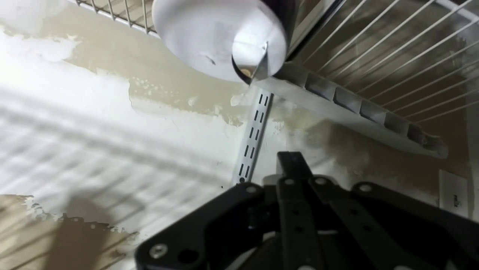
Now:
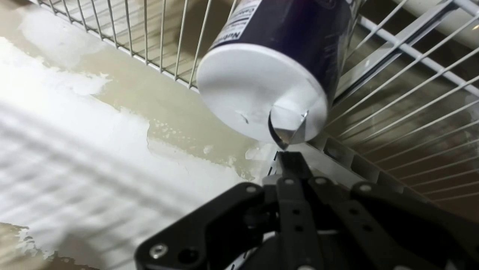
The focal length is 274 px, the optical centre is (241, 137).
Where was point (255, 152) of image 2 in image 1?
[240, 98]
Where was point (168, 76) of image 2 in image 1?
[139, 29]
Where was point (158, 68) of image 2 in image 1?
[127, 22]
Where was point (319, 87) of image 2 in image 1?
[272, 14]
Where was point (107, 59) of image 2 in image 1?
[71, 18]
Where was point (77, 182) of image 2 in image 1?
[69, 148]
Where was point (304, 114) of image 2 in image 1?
[264, 46]
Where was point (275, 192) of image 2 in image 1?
on the gripper
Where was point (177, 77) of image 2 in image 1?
[148, 29]
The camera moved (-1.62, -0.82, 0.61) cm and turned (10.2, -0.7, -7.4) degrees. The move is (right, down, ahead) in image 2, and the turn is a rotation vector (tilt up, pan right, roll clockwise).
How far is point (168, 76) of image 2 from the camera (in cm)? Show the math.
Same point in image 1: (139, 29)
Lens distortion: small
Without the rotation = (139, 29) rotated by (-10.2, 0.7, 7.4) degrees = (159, 71)
Parallax in x = 159 - 168 = -9 px, too small to triangulate
Depth: about 44.8 cm
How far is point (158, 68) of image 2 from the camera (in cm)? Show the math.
Same point in image 1: (127, 22)
Lens distortion: small
Without the rotation = (127, 22) rotated by (-10.2, 0.7, 7.4) degrees = (149, 64)
Parallax in x = 149 - 158 = -9 px, too small to triangulate
Depth: about 44.3 cm
